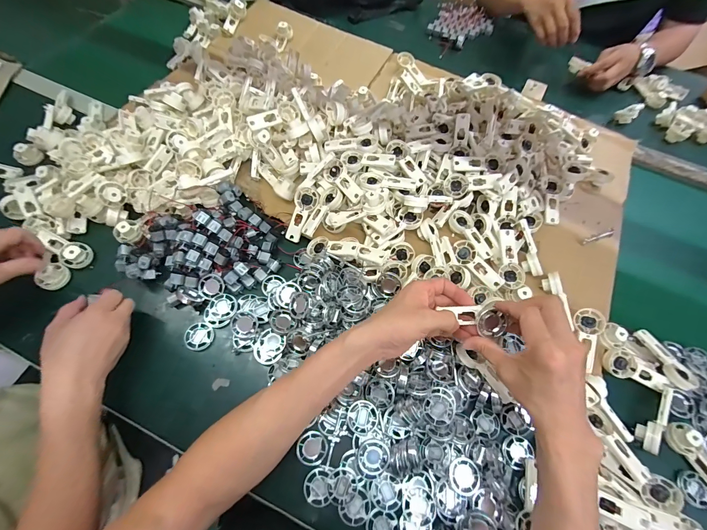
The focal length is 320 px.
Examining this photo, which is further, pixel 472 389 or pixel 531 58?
pixel 531 58

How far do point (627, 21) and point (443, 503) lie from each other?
1266 mm

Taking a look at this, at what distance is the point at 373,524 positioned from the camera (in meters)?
0.39

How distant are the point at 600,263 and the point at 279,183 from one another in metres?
0.57

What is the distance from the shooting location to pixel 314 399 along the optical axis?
0.37 m

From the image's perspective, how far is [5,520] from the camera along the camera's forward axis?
0.36m

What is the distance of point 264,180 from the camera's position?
0.58 metres

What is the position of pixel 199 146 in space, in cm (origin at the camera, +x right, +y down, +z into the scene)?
(-26.7, -20.6, 55.5)

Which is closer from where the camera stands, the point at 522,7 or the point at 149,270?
the point at 149,270

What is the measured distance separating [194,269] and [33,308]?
0.804 feet

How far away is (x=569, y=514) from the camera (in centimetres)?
30.9

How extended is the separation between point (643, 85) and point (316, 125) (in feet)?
2.76

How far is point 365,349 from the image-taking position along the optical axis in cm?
37.3

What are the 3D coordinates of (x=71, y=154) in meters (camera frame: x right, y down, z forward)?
(-0.474, -0.186, 0.539)

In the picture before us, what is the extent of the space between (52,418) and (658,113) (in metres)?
1.20

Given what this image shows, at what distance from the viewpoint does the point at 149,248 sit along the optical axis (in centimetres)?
50.8

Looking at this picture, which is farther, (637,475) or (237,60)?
(237,60)

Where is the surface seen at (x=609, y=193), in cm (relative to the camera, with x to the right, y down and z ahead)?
(50.2, -14.1, 62.8)

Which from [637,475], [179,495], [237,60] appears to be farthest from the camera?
[237,60]

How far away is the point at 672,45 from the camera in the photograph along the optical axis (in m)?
0.86

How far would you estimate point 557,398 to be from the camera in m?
0.32

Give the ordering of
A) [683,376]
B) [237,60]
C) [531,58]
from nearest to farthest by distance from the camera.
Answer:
[683,376], [237,60], [531,58]

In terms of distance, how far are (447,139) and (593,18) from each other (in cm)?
75.7
